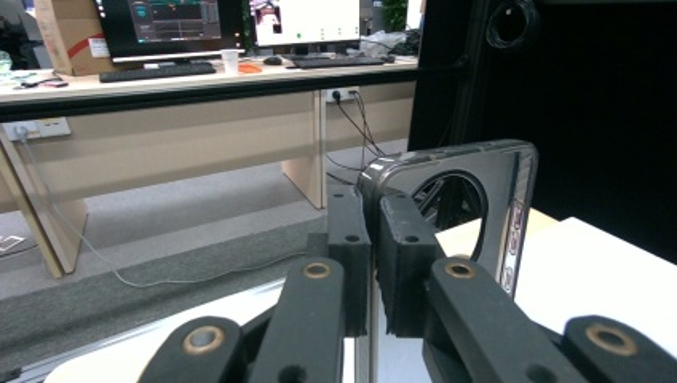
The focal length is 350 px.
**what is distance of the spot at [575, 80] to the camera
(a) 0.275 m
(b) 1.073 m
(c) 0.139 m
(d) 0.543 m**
(b) 1.073 m

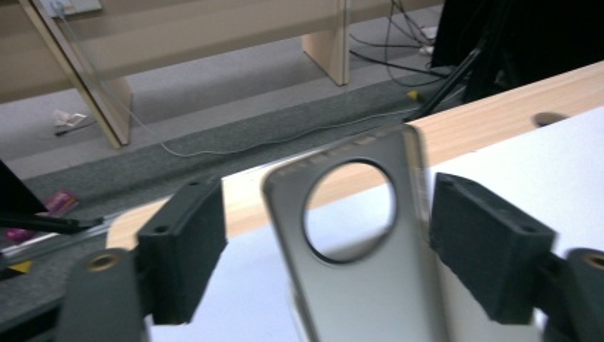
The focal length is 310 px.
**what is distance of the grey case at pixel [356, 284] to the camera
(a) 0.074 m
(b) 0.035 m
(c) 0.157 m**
(c) 0.157 m

